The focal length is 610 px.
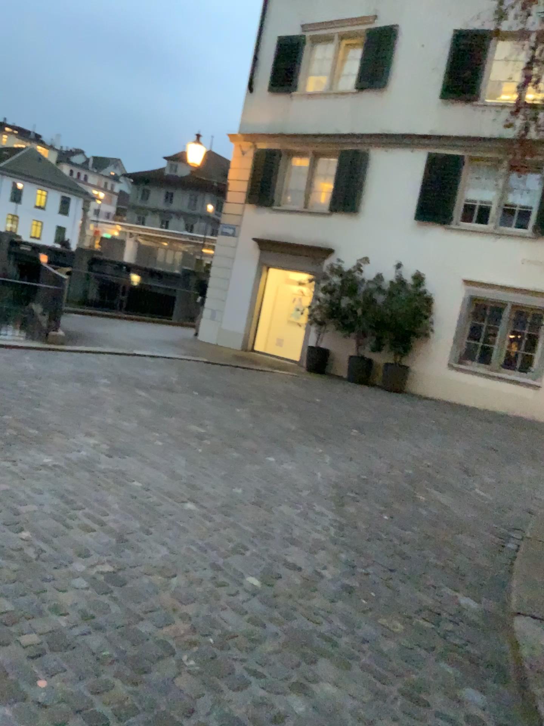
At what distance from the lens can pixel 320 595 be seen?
2865mm

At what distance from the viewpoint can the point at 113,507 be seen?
3520mm

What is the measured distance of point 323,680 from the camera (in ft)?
7.15

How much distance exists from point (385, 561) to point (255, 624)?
1.22m

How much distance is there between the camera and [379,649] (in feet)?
8.09

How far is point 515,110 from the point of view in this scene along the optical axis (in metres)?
3.27

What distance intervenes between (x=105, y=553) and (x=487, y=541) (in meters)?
2.74

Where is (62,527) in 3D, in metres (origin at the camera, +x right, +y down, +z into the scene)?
(-1.07, 0.89, 3.12)

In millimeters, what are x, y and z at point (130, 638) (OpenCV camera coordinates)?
(-520, 1046, 2240)

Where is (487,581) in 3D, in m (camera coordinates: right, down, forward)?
(1.26, 1.32, 3.53)

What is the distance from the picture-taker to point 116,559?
9.41 ft

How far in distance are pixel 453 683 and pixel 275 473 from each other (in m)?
2.71

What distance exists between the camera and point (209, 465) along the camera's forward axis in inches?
190

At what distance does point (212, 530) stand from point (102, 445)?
177 centimetres

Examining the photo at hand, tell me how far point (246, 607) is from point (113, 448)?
8.23 feet

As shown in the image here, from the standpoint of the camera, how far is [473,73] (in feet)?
10.4

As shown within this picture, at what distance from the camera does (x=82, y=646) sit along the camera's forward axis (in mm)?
2137
